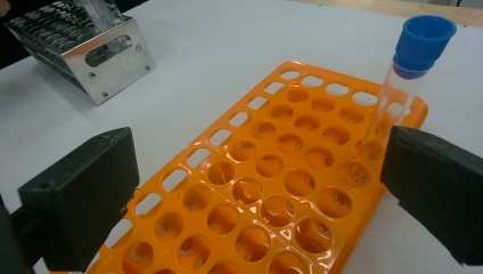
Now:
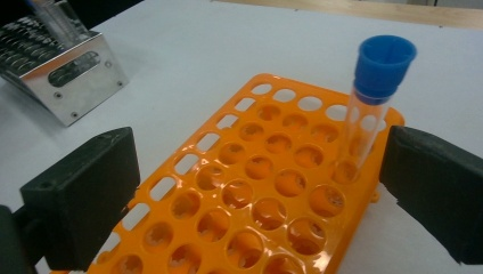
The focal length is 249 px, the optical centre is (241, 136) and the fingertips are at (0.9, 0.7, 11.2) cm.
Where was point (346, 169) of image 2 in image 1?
[371, 149]
